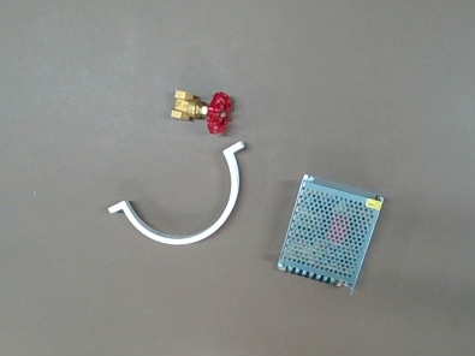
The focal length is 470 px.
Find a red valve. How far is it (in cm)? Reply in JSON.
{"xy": [220, 108], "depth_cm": 56.3}
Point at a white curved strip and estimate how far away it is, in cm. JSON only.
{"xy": [124, 206], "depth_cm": 61.7}
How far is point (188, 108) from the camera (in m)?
0.583
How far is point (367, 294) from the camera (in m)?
0.628
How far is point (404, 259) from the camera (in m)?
0.614
